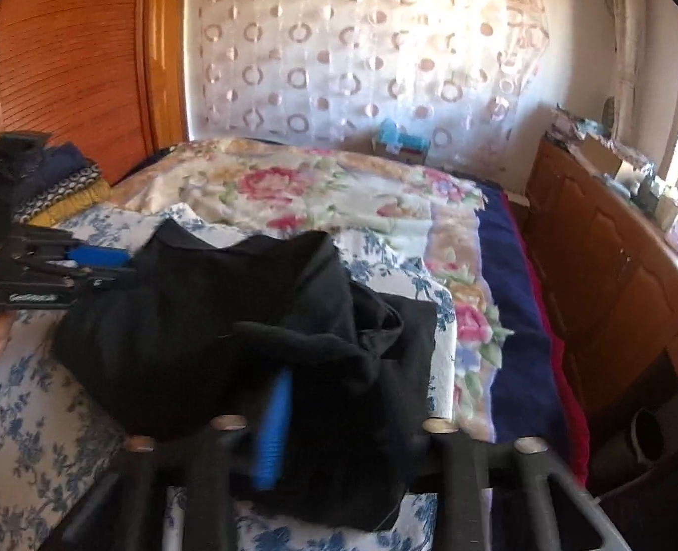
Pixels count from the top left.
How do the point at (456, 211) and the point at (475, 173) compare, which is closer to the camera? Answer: That would be the point at (456, 211).
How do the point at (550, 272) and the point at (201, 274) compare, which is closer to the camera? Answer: That would be the point at (201, 274).
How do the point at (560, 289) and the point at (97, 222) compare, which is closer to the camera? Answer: That would be the point at (97, 222).
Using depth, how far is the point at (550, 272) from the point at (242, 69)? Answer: Around 2.200 m.
